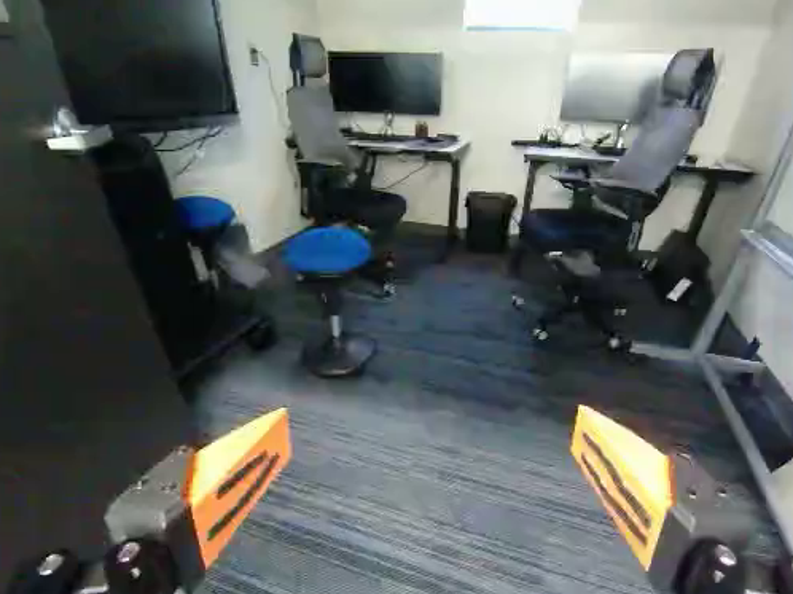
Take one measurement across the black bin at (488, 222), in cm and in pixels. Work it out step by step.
Actual size ≈ 29.6 cm
Edges: (468, 222), (508, 222)
Size in the image = 508 − 468 = 40 px
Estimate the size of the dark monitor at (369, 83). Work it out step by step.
Actual size ≈ 78.1 cm
Edges: (330, 83), (440, 83)
Size in the image = 440 − 330 = 110 px
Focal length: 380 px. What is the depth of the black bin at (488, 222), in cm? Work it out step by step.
Distance from the camera = focal length × actual size ÷ size in the image = 380 × 29.6 ÷ 40 = 281.2 cm
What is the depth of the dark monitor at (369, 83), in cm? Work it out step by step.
Distance from the camera = focal length × actual size ÷ size in the image = 380 × 78.1 ÷ 110 = 269.8 cm
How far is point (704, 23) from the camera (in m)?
2.116
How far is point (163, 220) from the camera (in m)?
1.296
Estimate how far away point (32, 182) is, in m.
0.563
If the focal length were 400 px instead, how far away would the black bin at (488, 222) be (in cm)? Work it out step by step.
Distance from the camera = focal length × actual size ÷ size in the image = 400 × 29.6 ÷ 40 = 296.0 cm
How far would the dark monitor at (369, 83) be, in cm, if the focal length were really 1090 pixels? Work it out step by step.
Distance from the camera = focal length × actual size ÷ size in the image = 1090 × 78.1 ÷ 110 = 773.9 cm
